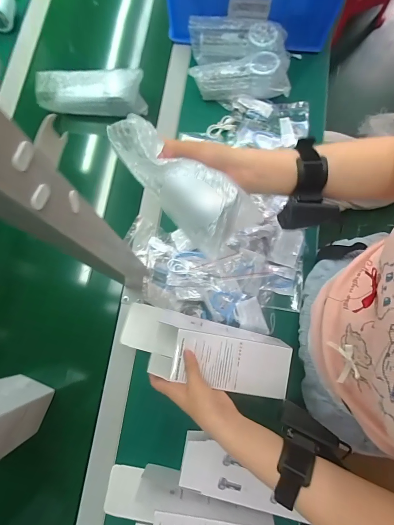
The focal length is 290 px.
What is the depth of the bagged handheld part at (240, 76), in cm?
57.0
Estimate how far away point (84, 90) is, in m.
0.54
